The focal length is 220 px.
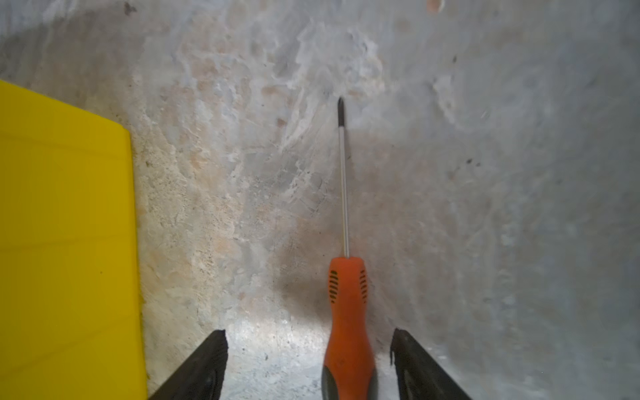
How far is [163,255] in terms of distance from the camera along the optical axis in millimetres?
138

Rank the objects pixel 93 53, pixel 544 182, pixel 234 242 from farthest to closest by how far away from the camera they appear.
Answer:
pixel 93 53 > pixel 234 242 > pixel 544 182

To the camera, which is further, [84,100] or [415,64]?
[84,100]

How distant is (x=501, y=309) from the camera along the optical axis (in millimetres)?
99

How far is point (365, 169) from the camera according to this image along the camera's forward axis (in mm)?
110

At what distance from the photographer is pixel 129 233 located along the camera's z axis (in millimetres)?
135

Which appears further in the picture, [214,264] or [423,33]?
[214,264]

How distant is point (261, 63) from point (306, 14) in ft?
0.105

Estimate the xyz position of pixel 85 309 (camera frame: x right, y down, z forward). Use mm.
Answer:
(-112, 47, 111)

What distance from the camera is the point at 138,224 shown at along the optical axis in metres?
0.142

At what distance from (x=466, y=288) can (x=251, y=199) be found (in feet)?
0.371

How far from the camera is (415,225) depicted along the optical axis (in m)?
0.106

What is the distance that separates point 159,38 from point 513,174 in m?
0.202

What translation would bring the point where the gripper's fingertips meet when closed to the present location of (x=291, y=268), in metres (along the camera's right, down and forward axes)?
(-0.010, -0.020, 0.026)

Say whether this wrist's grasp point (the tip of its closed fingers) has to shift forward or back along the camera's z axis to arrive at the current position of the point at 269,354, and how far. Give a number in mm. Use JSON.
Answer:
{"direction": "forward", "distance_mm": 30}

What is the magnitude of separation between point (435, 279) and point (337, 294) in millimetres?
46

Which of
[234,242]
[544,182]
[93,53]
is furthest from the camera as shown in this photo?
[93,53]

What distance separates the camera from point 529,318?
96mm

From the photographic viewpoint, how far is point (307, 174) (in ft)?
0.384

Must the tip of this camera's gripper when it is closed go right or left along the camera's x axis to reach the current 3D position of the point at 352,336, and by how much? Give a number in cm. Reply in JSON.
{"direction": "right", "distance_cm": 1.9}

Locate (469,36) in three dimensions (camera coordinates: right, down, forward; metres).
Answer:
(0.070, -0.071, 0.099)

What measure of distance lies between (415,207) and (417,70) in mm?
60

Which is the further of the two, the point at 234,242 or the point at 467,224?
the point at 234,242

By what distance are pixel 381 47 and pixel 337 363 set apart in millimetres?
138

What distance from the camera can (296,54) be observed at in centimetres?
11.7

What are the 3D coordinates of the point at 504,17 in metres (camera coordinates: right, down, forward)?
(0.082, -0.076, 0.096)

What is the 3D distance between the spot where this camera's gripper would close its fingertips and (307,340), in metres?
0.030
